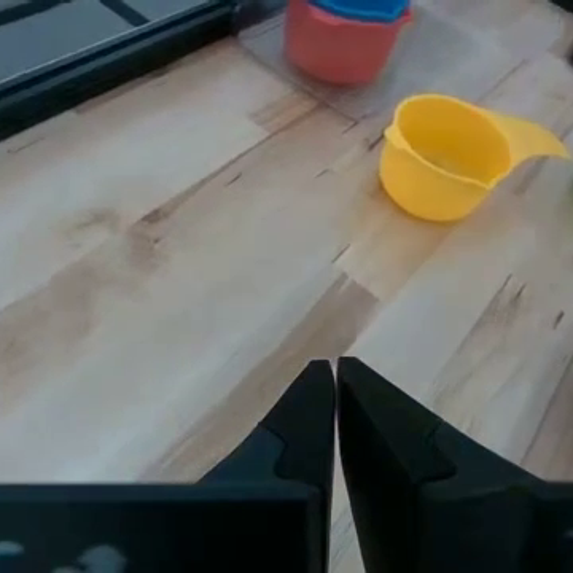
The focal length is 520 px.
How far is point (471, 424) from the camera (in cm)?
25.3
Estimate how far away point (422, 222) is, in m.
0.324
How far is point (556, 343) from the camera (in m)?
0.291
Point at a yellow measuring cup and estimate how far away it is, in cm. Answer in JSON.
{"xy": [459, 144], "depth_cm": 33.0}
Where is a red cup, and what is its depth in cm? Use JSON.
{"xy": [338, 48], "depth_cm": 34.7}
